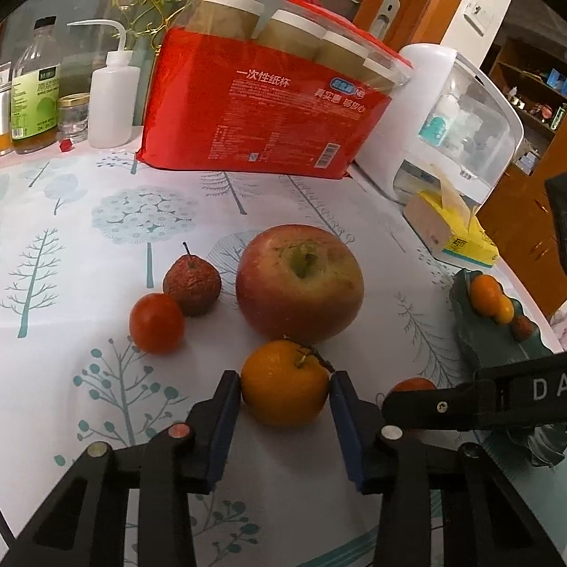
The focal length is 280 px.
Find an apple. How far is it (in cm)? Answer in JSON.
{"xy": [299, 286], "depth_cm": 12.1}
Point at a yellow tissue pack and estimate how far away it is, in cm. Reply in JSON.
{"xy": [442, 220], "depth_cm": 29.6}
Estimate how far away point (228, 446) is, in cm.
8.9
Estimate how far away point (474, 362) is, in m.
0.171
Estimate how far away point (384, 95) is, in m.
0.249
